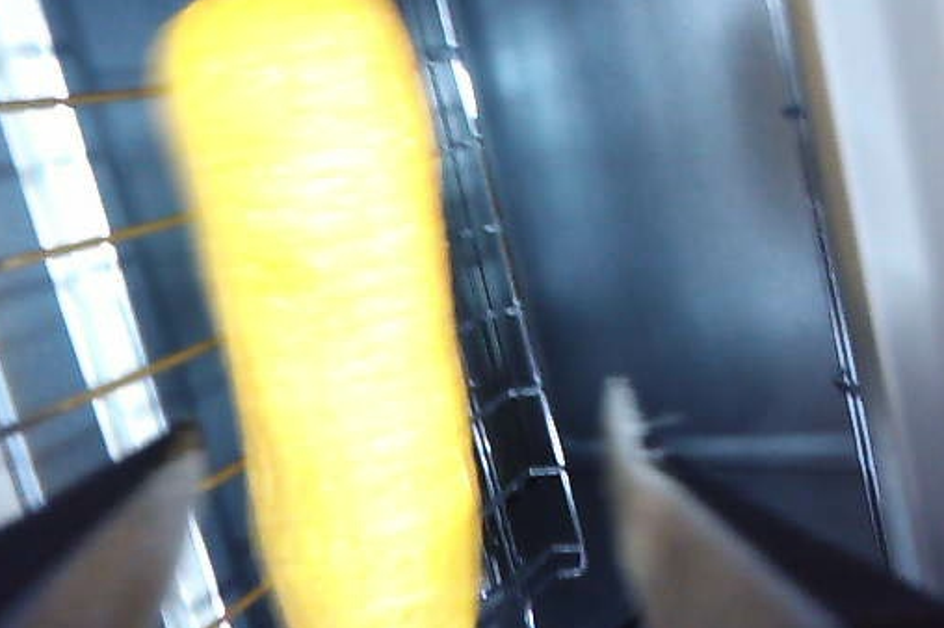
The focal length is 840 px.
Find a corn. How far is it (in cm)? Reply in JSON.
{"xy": [298, 110], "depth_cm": 12.3}
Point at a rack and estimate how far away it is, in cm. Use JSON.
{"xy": [510, 402], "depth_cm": 29.3}
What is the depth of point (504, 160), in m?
0.29
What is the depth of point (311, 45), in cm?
12.4
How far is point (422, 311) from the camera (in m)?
0.12
